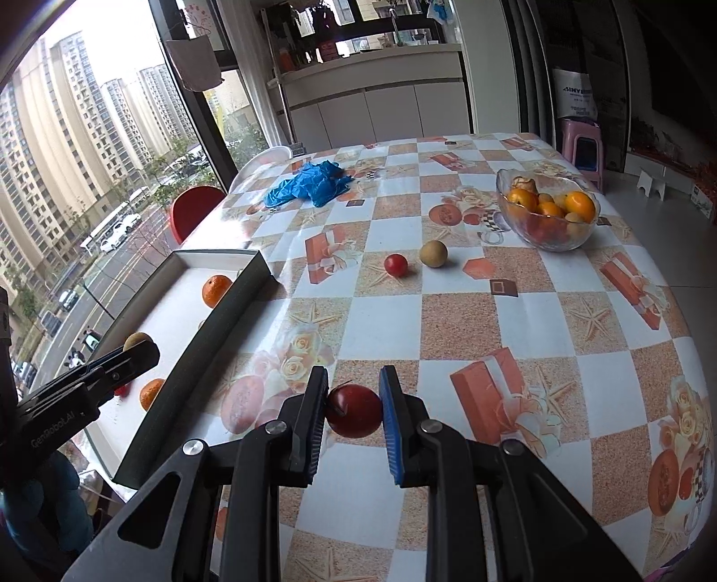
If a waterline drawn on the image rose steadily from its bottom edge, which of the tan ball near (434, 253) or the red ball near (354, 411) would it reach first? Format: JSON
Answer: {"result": "the red ball"}
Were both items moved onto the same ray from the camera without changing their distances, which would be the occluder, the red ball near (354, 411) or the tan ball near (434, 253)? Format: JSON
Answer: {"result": "the red ball"}
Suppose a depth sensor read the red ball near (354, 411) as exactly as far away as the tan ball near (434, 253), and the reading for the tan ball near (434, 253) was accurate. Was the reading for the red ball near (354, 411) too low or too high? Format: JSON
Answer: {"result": "too high"}
